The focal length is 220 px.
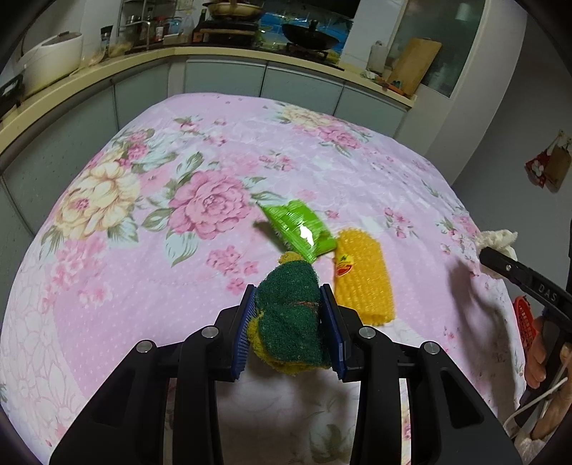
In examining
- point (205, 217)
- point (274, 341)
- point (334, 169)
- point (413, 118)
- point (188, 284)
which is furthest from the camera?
point (413, 118)

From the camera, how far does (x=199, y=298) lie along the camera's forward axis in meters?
0.14

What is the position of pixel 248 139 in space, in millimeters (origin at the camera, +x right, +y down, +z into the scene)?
(-49, -132, 272)

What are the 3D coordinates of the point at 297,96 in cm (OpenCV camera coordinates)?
(5.3, -65.0, 86.1)

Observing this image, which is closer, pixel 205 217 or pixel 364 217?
pixel 205 217

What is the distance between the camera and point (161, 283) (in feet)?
0.44

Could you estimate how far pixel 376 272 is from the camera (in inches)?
6.36

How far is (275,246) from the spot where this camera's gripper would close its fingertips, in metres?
0.05

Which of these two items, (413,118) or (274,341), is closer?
(274,341)

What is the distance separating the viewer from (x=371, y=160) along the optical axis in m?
0.33

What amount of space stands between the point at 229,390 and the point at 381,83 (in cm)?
124.8

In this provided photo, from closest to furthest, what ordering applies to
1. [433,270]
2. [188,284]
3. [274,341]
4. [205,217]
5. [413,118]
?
[274,341] → [188,284] → [205,217] → [433,270] → [413,118]

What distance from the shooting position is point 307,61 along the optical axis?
28.90 inches

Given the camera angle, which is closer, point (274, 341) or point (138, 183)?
point (274, 341)

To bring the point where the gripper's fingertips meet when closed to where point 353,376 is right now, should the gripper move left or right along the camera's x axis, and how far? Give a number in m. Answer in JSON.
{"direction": "right", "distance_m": 0.023}

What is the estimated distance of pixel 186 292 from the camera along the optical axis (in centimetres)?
13.6

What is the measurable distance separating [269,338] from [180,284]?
0.09 metres

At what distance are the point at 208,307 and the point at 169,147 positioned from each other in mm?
198

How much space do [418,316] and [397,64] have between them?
1.41 m

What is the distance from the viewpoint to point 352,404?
10.9 centimetres

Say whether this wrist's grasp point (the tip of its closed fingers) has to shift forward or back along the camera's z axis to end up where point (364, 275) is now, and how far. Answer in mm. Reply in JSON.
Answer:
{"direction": "forward", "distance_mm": 25}

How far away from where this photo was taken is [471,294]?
0.20 m

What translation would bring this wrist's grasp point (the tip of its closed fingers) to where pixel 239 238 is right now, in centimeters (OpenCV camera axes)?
(-3.6, -3.4, 4.2)

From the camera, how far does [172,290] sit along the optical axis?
0.13m

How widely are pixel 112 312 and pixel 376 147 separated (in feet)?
1.49

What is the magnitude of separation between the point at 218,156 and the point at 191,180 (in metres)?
0.05

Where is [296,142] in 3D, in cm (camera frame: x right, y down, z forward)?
(1.6, -13.9, 29.9)
